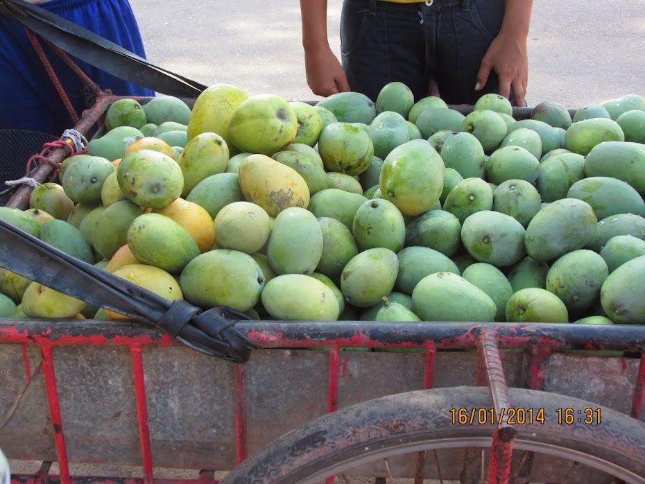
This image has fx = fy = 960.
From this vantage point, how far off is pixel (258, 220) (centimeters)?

130.0 cm

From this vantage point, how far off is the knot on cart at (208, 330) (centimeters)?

113.5 cm

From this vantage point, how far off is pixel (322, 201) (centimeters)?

142.9 cm

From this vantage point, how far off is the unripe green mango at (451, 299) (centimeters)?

125.5 cm

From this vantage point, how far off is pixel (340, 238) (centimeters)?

136.8 cm

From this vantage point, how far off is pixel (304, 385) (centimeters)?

118.2 cm

